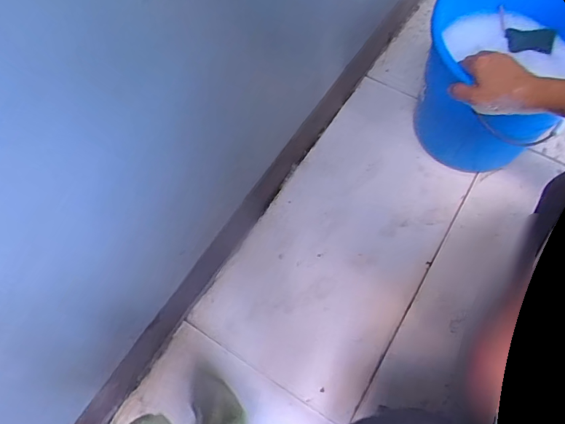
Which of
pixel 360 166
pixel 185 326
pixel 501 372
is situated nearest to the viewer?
pixel 501 372

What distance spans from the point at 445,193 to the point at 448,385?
32.6 centimetres

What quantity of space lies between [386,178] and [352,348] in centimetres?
31.5

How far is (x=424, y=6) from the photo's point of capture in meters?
0.92

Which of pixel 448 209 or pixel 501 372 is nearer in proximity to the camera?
pixel 501 372

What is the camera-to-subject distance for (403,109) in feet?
2.75

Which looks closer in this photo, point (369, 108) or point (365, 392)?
point (365, 392)

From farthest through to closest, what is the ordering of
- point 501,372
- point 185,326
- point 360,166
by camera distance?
point 360,166
point 185,326
point 501,372

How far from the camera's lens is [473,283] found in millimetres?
704

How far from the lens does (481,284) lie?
2.300ft

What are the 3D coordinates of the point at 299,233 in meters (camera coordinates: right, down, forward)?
(0.031, 0.039, 0.760)

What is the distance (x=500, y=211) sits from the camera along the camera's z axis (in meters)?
0.74

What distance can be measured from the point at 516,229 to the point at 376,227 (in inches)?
9.36

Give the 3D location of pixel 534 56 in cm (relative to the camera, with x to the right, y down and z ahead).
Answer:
(39.7, -24.5, 66.7)

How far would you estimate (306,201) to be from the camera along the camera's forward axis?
782mm

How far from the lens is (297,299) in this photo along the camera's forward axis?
73.0 centimetres

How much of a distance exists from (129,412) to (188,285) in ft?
0.72

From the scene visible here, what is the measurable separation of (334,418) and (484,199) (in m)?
0.45

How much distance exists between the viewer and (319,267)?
2.440 ft

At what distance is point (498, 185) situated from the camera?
2.495 ft

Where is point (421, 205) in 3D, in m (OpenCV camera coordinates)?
(0.253, -0.011, 0.765)

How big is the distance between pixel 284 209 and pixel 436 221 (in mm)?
273

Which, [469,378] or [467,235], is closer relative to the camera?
[469,378]
